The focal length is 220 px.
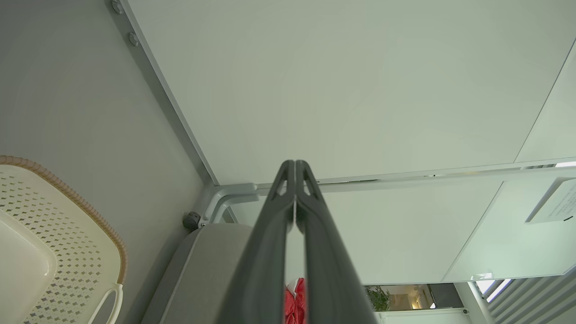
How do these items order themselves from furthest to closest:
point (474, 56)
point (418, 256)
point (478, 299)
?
point (478, 299) → point (418, 256) → point (474, 56)

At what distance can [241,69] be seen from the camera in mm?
600

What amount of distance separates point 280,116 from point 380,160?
0.384 m

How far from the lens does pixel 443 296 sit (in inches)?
140.38

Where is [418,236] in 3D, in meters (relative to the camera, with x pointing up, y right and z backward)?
(-0.373, 0.597, -1.003)

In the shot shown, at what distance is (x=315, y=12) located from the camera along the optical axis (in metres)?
0.506

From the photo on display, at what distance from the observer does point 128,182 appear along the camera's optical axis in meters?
0.558

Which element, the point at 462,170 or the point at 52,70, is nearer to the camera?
the point at 52,70

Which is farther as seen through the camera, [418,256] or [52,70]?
[418,256]

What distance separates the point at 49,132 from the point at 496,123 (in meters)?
1.103

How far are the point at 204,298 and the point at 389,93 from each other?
71.4 cm

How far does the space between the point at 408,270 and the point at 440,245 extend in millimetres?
267

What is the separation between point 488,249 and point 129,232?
1.486 metres

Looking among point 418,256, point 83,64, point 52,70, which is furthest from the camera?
point 418,256

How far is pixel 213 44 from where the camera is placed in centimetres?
56.0

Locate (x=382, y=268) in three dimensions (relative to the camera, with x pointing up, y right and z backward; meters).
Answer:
(-0.624, 0.521, -1.206)

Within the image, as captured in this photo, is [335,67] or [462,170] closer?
[335,67]

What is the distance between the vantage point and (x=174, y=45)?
565mm

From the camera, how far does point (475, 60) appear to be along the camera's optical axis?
537 mm

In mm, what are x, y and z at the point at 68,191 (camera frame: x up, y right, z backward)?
(-50, -306, -294)

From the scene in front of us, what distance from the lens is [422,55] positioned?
0.548m

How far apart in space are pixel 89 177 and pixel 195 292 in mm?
354

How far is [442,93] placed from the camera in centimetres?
60.3
